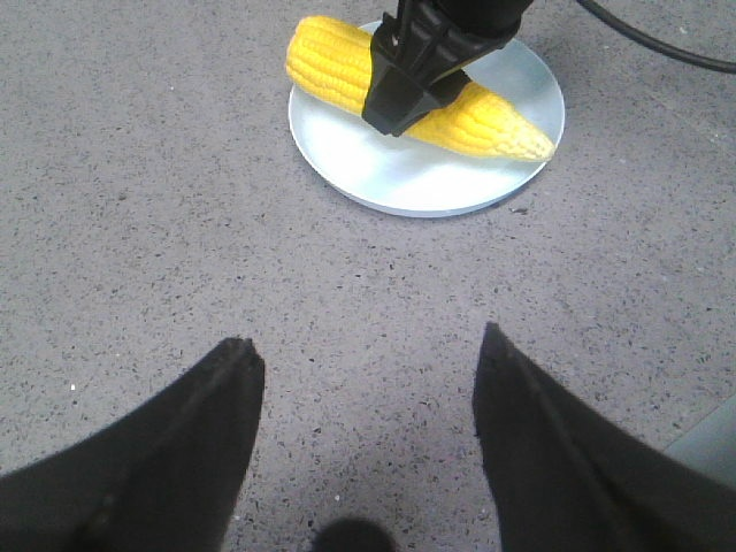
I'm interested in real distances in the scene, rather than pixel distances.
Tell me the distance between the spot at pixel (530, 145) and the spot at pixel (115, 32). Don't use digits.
fourteen inches
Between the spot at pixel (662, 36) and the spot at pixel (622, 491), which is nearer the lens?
the spot at pixel (622, 491)
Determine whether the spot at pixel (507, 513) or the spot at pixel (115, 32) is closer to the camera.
the spot at pixel (507, 513)
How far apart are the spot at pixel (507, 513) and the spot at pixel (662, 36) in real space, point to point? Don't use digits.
eighteen inches
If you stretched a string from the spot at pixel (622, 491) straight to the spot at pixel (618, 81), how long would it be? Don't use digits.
sixteen inches
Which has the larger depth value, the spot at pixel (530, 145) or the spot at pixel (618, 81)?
the spot at pixel (618, 81)
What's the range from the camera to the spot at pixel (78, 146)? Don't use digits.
sixteen inches
